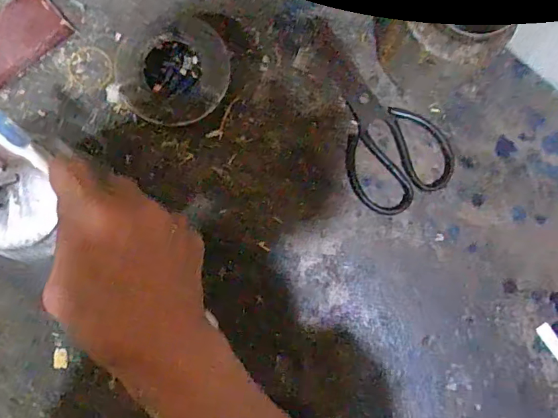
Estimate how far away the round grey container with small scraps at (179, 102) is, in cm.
45.7
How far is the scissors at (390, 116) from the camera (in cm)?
47.4
